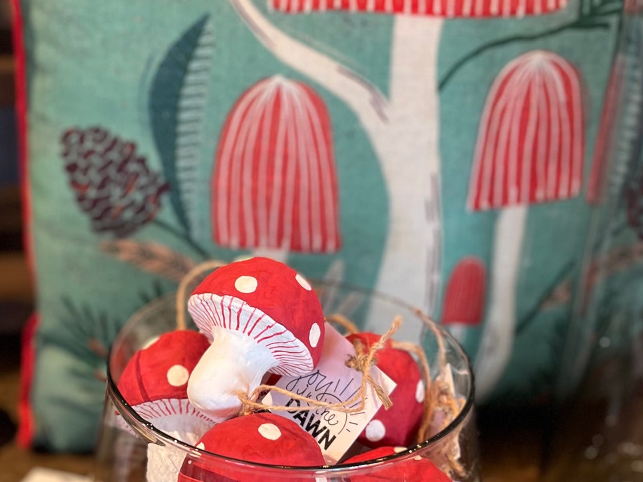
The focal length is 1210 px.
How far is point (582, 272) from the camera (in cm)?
66.5
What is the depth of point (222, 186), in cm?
62.9
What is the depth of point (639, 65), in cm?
60.1
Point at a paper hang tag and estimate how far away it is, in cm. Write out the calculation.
Location: (333, 393)
Opposite edges: (327, 461), (346, 339)
Size in pixels = sqrt((346 - 327)^2 + (461 - 339)^2) = 123 px
Real size: about 5.2 cm
Depth = focal length * real size / size in pixels = 1210 * 5.2 / 123 = 51.2 cm
